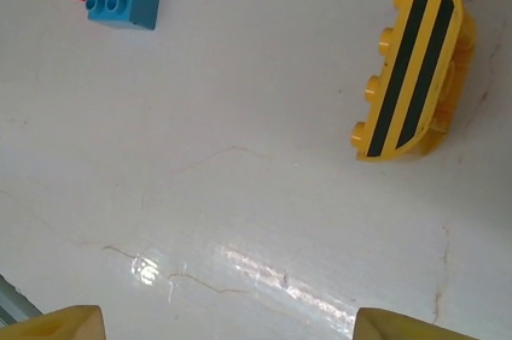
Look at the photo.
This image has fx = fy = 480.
Suppose I mirror this picture across its vertical axis. Would the yellow black-striped lego at (413, 97) then appear on the right or left?
left
Sorting the image centre and the yellow black-striped lego at (413, 97) by x descending, which comes first, the centre or the object?
the object
